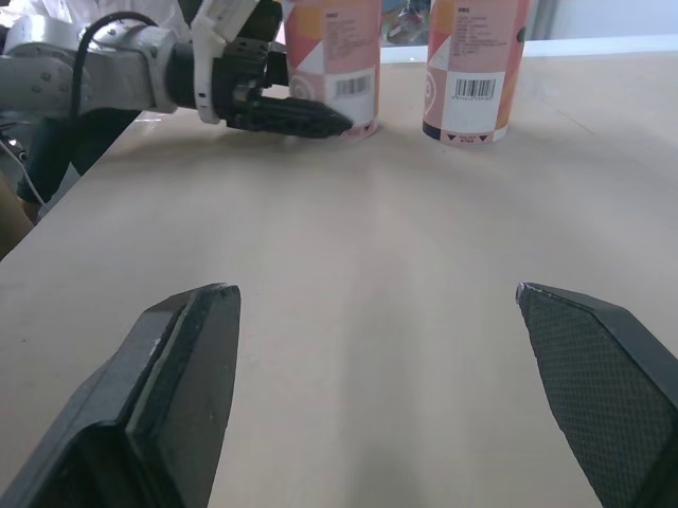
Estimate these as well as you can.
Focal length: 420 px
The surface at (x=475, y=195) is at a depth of 25 centimetres.
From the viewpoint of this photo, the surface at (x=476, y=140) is 31 centimetres away.
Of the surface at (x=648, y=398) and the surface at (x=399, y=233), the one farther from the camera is the surface at (x=399, y=233).
